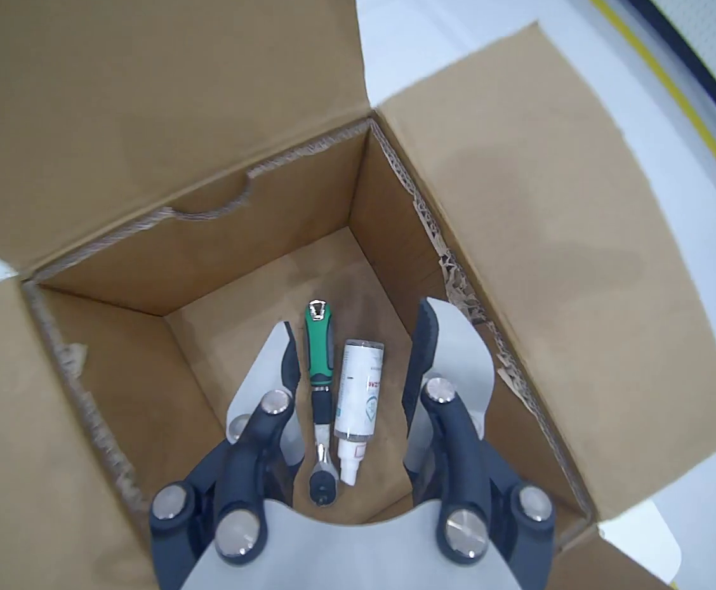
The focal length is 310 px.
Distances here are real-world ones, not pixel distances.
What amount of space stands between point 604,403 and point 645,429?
3.2 cm

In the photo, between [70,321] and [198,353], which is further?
[198,353]

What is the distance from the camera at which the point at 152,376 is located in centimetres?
24.5

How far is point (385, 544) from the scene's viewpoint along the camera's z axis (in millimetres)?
56

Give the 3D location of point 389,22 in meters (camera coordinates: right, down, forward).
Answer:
(0.125, -1.085, 1.201)

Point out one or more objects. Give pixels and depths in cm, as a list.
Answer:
- small white spray bottle (362, 387): 28.9 cm
- ratchet wrench (318, 363): 30.8 cm

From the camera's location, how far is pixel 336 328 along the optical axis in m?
0.338

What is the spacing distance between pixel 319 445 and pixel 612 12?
2.306m

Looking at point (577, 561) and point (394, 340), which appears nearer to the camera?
point (577, 561)

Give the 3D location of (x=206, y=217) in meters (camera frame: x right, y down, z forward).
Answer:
(-0.104, -0.053, 0.219)

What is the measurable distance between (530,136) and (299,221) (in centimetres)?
19.9

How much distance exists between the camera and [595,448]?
0.178 meters

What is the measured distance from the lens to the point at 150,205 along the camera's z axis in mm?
190

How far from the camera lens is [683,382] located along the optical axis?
6.81 inches

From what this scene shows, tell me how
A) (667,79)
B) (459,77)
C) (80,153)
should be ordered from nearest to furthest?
(80,153), (459,77), (667,79)

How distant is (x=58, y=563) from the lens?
14.6 cm

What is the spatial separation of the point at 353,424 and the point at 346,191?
0.214 m

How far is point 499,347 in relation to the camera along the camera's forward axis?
0.639 ft
